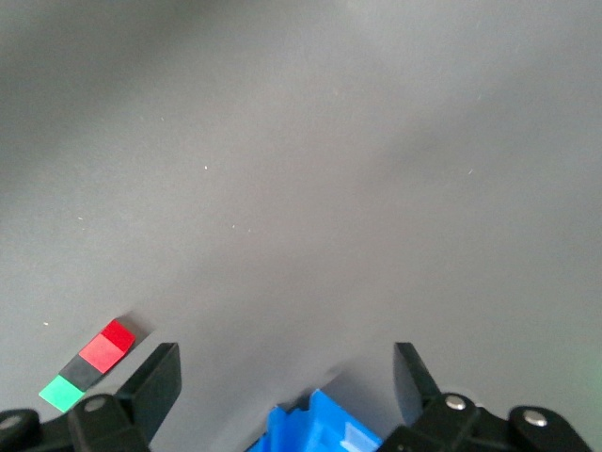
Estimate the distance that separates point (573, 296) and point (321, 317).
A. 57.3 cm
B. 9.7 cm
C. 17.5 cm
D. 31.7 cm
D
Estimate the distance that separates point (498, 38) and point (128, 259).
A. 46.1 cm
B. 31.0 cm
A
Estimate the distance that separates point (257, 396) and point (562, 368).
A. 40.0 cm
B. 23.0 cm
A
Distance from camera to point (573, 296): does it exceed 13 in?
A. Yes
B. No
A
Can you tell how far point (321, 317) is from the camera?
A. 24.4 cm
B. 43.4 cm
B
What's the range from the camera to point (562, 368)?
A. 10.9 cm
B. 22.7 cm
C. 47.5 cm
C
